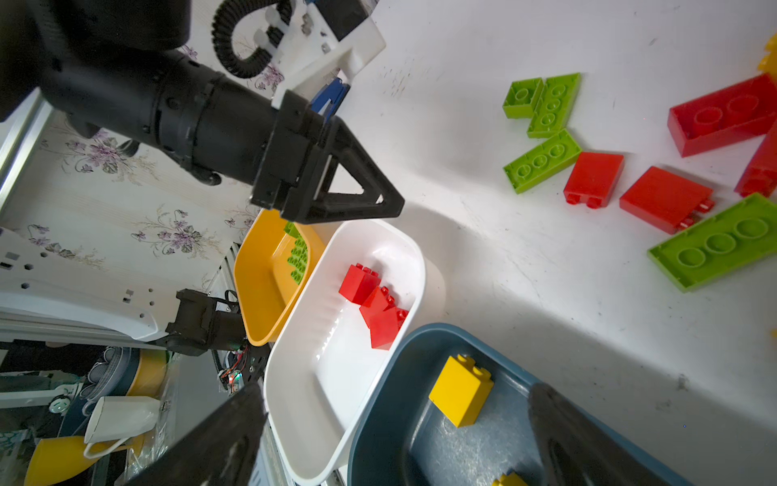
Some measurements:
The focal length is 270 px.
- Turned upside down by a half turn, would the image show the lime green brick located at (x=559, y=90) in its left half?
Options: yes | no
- yes
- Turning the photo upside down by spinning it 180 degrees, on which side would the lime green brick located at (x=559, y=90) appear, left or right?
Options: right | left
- left
